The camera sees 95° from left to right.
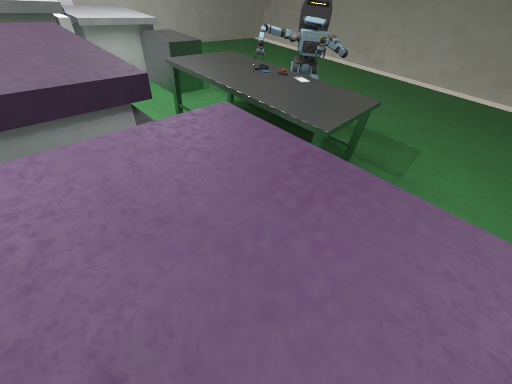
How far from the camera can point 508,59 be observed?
555.3 cm

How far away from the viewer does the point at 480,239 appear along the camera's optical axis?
70.4cm

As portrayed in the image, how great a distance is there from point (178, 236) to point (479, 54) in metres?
8.524

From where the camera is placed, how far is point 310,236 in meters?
0.650

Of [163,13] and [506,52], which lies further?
[163,13]

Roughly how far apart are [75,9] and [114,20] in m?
0.917

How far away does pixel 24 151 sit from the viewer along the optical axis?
1.468 metres

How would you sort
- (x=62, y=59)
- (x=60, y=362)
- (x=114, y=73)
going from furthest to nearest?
1. (x=62, y=59)
2. (x=114, y=73)
3. (x=60, y=362)

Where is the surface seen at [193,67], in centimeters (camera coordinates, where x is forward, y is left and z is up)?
(304.0, 80.7, 160.8)

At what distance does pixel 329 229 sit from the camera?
2.218 ft

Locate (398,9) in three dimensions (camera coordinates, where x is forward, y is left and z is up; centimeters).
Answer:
(649.4, -393.3, 503.7)

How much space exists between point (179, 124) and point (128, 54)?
450.2cm

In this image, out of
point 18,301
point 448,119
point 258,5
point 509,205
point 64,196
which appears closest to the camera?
point 18,301

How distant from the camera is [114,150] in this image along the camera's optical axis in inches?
33.89

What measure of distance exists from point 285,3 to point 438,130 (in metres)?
7.416

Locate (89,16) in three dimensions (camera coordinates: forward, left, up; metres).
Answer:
(3.759, 2.660, 2.804)

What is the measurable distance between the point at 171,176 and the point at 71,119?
1.295 metres

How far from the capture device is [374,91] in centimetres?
573.4

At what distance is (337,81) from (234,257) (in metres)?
6.618

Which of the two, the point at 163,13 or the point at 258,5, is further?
the point at 258,5

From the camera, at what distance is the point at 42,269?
51.2 cm

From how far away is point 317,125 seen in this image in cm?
210.8

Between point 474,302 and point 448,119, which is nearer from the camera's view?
point 474,302
